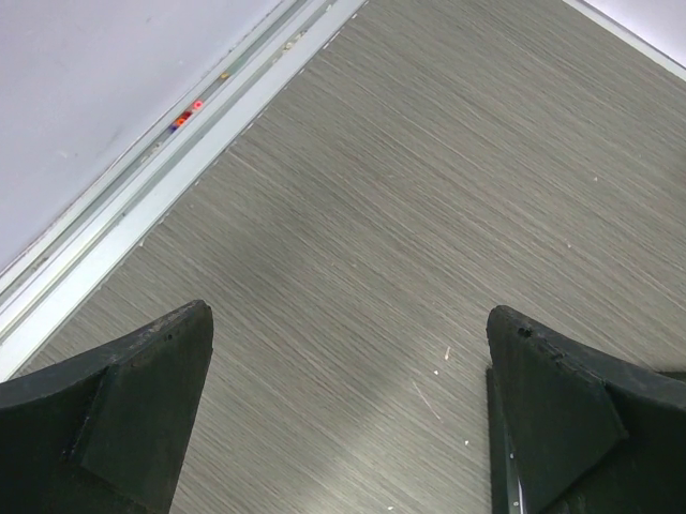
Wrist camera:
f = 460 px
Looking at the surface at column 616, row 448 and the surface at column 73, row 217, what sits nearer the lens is the surface at column 616, row 448.
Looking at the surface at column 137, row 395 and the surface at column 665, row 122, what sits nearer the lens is the surface at column 137, row 395.
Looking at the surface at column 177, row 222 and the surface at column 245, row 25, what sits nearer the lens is the surface at column 177, row 222.
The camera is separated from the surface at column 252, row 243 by 14.6 inches.
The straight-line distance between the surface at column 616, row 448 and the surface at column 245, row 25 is 18.1 inches.
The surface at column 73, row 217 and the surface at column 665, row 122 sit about 21.6 inches from each other.
